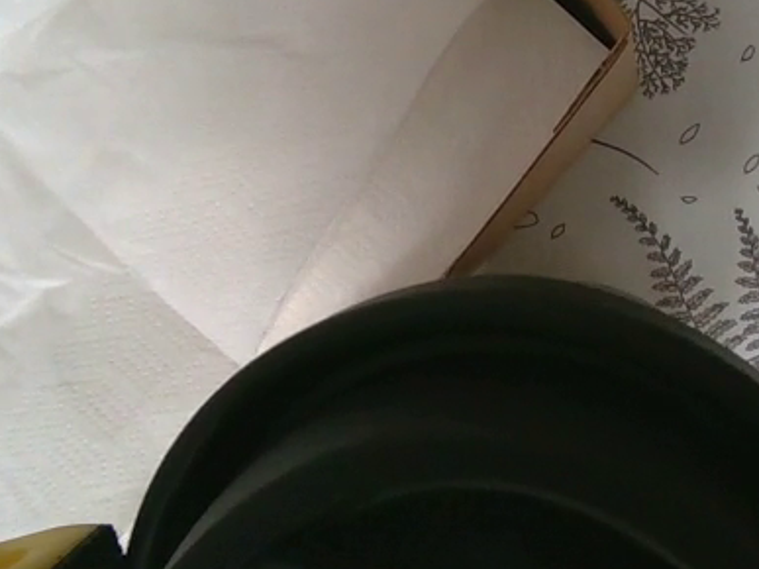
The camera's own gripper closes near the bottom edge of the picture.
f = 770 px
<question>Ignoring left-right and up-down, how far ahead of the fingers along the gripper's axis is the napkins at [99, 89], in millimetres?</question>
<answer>89 mm in the pointing direction.</answer>
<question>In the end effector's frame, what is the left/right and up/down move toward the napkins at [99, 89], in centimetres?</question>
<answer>Move 8.2 cm to the left and 3.8 cm up.</answer>
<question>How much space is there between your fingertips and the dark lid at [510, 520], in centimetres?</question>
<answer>That's about 2.3 cm.</answer>
